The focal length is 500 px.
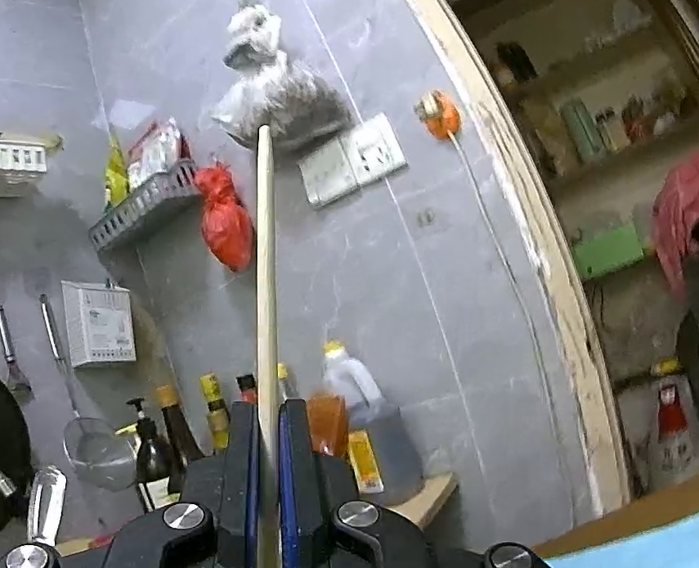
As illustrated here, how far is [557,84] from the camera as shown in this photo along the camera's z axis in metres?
1.794

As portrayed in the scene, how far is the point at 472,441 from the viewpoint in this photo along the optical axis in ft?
2.316

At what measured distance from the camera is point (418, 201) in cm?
72.8

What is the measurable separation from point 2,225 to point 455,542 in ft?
3.174

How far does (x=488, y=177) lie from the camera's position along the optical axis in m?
0.679

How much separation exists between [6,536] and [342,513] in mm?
808

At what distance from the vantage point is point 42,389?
0.736m

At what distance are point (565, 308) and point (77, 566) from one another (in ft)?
2.220

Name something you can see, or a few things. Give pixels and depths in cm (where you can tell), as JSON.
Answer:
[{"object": "long wooden chopstick", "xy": [265, 268]}, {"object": "open doorway", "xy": [663, 144], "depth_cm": 163.0}]

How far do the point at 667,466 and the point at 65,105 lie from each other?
1.974 metres

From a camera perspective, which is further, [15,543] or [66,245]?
[66,245]

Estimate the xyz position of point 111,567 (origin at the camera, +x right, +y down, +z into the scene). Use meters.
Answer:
(-0.033, 0.042, 0.059)

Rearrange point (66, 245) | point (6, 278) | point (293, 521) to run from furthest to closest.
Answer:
point (66, 245) > point (6, 278) > point (293, 521)

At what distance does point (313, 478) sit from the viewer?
0.088 metres

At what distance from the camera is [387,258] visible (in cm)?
75.6

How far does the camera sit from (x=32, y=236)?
813mm

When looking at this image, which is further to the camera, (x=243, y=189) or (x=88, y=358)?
(x=243, y=189)

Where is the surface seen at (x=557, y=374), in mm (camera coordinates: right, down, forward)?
(292, 121, 649)
